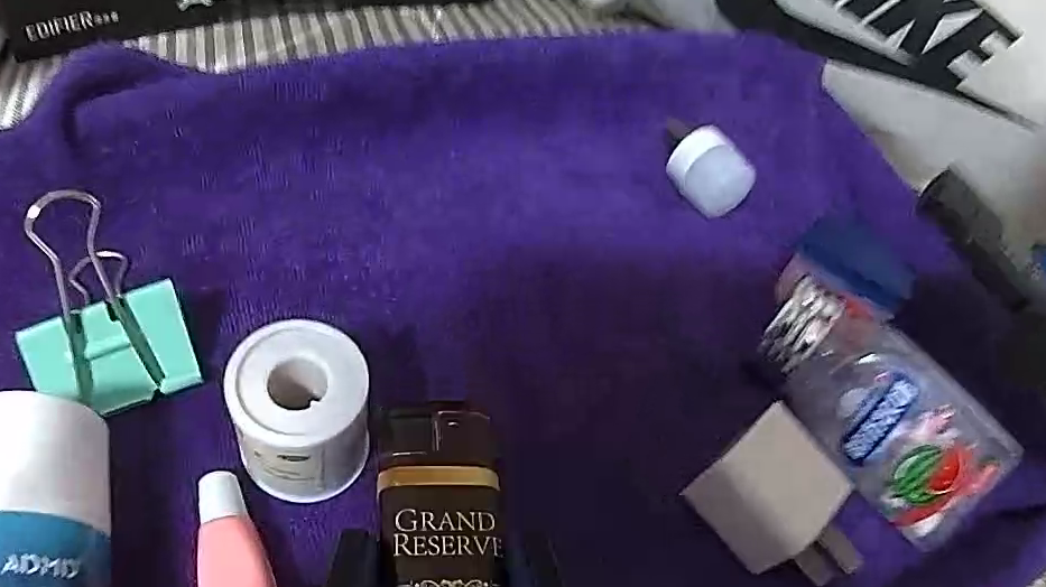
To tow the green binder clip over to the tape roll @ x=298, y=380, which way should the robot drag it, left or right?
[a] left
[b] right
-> b
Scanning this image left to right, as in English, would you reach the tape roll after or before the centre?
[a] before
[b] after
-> a
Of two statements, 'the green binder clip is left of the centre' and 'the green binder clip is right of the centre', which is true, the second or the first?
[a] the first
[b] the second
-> a
